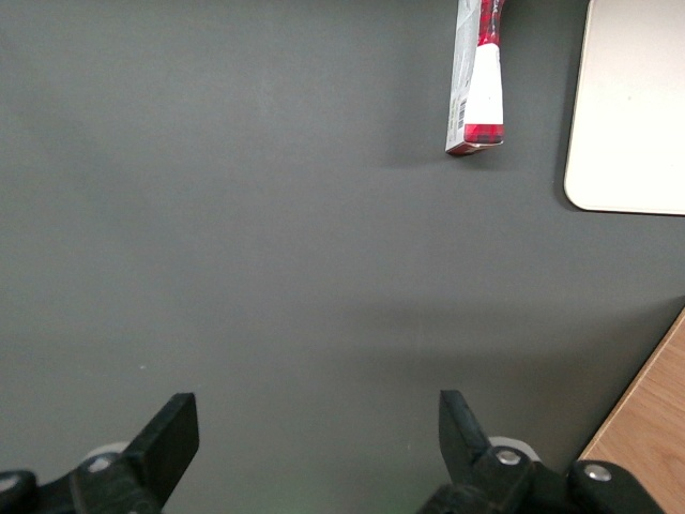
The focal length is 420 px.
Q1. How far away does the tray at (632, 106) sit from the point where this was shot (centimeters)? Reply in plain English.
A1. About 49.0 cm from the camera.

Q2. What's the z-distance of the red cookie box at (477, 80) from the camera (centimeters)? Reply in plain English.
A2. I'd estimate 40.1 cm.

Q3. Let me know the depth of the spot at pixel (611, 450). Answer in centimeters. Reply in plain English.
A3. It's roughly 50.6 cm from the lens.

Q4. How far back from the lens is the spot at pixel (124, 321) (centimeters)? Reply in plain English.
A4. That's 55.4 cm.

